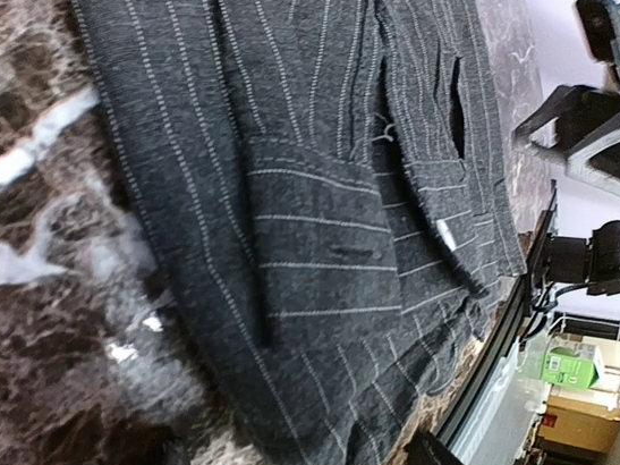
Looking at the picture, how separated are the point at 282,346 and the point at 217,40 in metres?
0.077

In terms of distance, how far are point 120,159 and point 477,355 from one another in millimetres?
294

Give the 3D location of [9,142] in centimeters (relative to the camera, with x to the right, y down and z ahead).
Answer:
(-5.8, -1.8, 5.9)

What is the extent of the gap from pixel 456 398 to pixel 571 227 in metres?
0.544

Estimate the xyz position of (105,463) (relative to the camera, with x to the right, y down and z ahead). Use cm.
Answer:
(-5.0, 5.7, 7.5)

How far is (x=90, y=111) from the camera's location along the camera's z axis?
2.80 inches

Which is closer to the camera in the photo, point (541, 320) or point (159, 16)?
point (159, 16)

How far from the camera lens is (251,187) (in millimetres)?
90

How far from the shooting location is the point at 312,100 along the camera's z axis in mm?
107

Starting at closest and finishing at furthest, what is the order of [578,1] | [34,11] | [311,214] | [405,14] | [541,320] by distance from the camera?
[34,11] < [311,214] < [405,14] < [578,1] < [541,320]

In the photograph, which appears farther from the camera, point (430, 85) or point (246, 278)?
point (430, 85)

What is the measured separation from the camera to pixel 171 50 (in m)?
0.078

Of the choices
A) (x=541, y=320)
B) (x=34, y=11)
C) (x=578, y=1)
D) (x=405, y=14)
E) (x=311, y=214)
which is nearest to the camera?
(x=34, y=11)

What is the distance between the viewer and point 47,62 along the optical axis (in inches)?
2.45

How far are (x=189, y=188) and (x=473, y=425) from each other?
32.7 cm

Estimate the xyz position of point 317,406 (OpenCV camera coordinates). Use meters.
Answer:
(0.003, 0.048, 0.099)

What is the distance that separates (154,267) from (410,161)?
9.2cm

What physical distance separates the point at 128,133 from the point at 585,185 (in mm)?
727

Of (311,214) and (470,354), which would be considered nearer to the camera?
(311,214)

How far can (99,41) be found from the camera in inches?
2.60

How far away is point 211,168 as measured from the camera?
85 millimetres

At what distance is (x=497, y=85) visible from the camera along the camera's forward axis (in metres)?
0.283

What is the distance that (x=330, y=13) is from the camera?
0.113 metres
